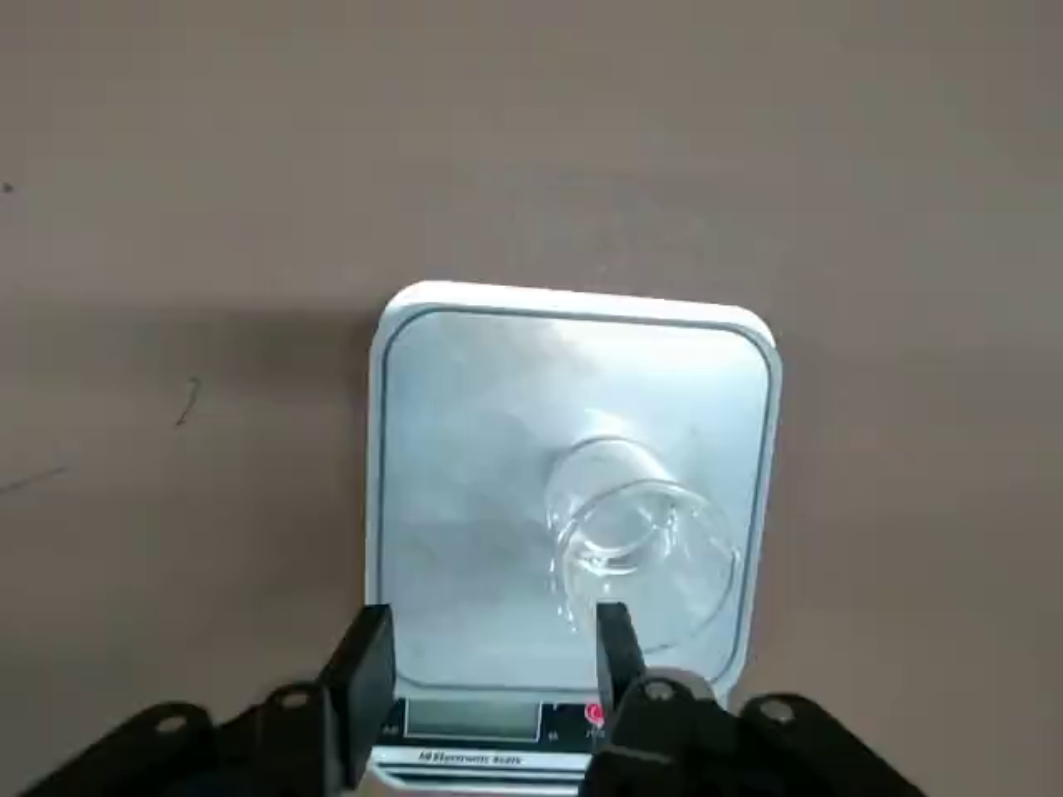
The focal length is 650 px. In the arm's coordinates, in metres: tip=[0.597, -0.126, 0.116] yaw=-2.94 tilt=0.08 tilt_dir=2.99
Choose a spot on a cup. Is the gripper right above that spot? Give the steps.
Cup: at (641, 538)
Going straight down, the gripper lands at: (495, 523)
Offset right in the image ≈ 0.054 m
Offset up in the image ≈ -0.009 m
Image right, in the arm's axes = (cos(yaw), sin(yaw)) = (cos(-2.94), sin(-2.94)) = (-0.980, -0.200)
Image up, in the arm's axes = (-sin(yaw), cos(yaw)) = (0.200, -0.980)
Move = offset right · image right + offset up · image up = 0.054 · (-0.980, -0.200) + (-0.009) · (0.200, -0.980) = (-0.055, -0.002) m
Goal = tip + move = (0.597, -0.126) + (-0.055, -0.002) = (0.542, -0.128) m
Length of the move = √((-0.055)² + (-0.002)²) = 0.055 m
Lined up (within 0.02 m)? 0.055 ≥ 0.02, so no
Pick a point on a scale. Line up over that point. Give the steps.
Scale: at (499, 382)
Going straight down, the gripper lands at: (495, 523)
Offset right in the image ≈ 0.002 m
Offset up in the image ≈ 0.051 m
Image right, in the arm's axes = (cos(yaw), sin(yaw)) = (cos(-2.94), sin(-2.94)) = (-0.980, -0.200)
Image up, in the arm's axes = (-sin(yaw), cos(yaw)) = (0.200, -0.980)
Move = offset right · image right + offset up · image up = 0.002 · (-0.980, -0.200) + 0.051 · (0.200, -0.980) = (0.008, -0.050) m
Goal = tip + move = (0.597, -0.126) + (0.008, -0.050) = (0.605, -0.176) m
Length of the move = √(0.008² + (-0.050)²) = 0.051 m
Lined up before moving (within 0.02 m)? 0.051 ≥ 0.02, so no
